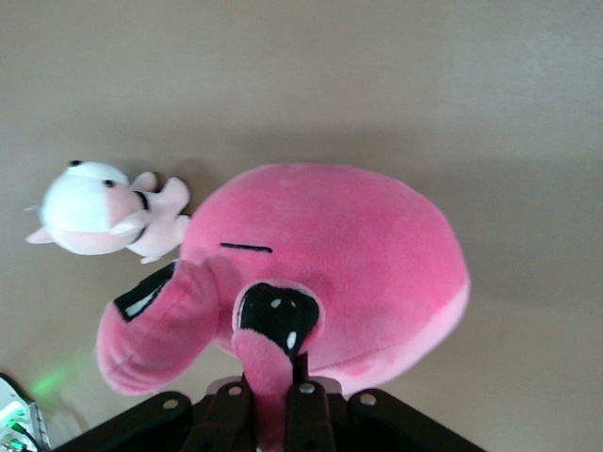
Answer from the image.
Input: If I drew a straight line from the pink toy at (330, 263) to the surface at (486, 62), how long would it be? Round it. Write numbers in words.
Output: Thirty-one centimetres
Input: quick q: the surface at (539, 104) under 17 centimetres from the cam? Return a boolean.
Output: False
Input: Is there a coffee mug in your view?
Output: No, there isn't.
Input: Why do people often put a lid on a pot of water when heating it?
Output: So it boils faster.
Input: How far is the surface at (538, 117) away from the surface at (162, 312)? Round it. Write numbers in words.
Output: Thirty-nine centimetres
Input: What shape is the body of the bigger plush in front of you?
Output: It has a rounded, dome-like shape.
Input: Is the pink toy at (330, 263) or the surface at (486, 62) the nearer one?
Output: The pink toy at (330, 263)
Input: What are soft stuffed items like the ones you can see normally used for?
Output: Playing and cuddling.
